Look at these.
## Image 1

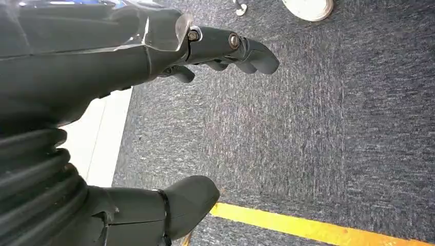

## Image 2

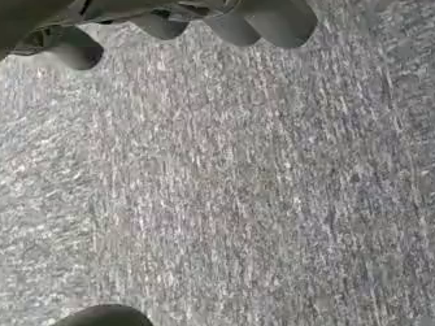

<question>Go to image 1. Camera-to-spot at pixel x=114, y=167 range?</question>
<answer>The scene depth at the spot at pixel x=114, y=167 is 113.8 centimetres.</answer>
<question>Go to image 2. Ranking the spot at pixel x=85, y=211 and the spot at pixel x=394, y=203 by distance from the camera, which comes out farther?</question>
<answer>Of the spot at pixel x=85, y=211 and the spot at pixel x=394, y=203, the more remote from the camera is the spot at pixel x=85, y=211.</answer>
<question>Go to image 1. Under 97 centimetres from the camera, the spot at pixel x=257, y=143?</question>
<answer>yes</answer>
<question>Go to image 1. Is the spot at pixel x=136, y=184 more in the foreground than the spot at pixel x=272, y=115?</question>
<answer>no</answer>
